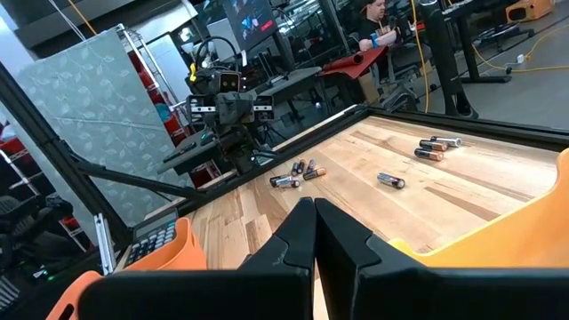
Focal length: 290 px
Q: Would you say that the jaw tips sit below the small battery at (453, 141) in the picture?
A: Yes.
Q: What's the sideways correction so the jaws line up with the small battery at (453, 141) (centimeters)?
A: About 25 centimeters to the right, I think.
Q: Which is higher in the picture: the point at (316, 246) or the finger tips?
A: The finger tips are higher in the picture.
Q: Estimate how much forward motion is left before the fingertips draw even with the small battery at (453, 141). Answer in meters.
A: Roughly 0.35 meters ahead of the tips.
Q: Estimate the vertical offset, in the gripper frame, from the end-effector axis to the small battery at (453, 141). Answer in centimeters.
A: Go 8 centimeters down.
